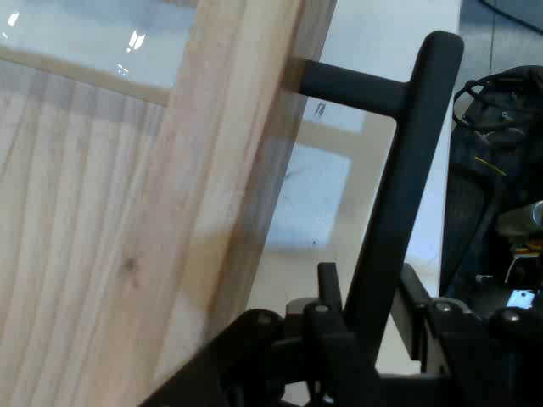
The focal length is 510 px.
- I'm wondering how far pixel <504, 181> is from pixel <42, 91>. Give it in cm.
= 61.4
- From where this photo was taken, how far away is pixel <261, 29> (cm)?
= 13.5
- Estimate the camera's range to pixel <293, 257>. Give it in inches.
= 10.9
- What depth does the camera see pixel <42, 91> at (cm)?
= 28.2
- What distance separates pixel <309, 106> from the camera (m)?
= 0.286
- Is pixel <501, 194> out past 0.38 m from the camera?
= yes
